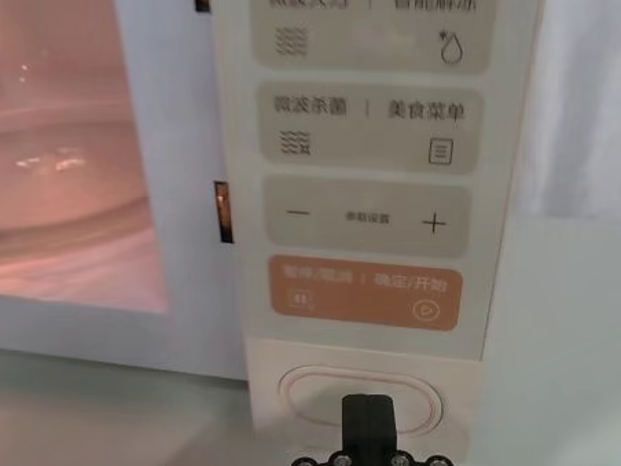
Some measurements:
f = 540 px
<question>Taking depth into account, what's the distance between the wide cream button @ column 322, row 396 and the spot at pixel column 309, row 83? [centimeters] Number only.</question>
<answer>11.0</answer>
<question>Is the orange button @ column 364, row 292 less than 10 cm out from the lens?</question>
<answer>No.</answer>
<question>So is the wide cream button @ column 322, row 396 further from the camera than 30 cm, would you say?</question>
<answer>No.</answer>
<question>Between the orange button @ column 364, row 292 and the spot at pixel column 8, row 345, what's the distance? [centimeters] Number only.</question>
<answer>18.1</answer>
